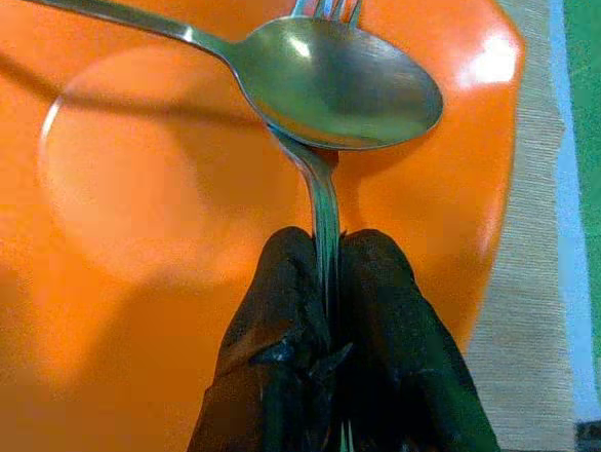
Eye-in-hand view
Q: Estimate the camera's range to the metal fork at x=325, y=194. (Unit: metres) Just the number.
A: 0.100
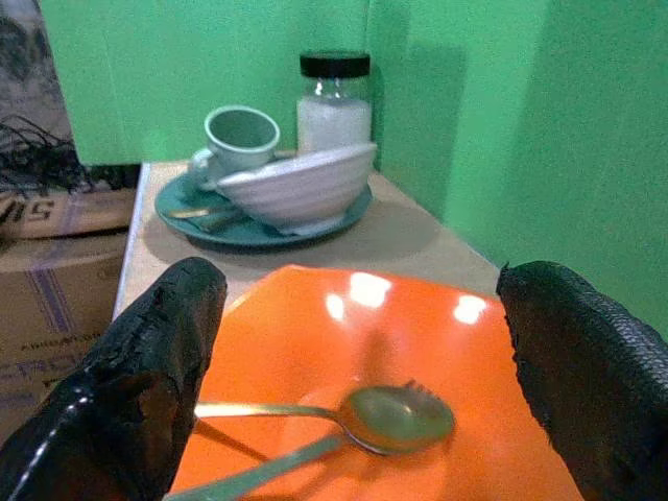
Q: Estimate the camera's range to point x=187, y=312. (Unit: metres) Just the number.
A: 0.080
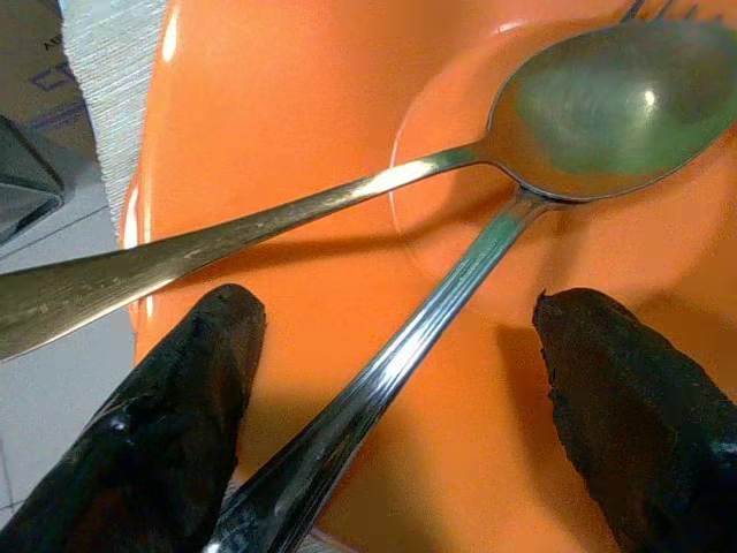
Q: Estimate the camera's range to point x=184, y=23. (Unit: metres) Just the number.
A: 0.111
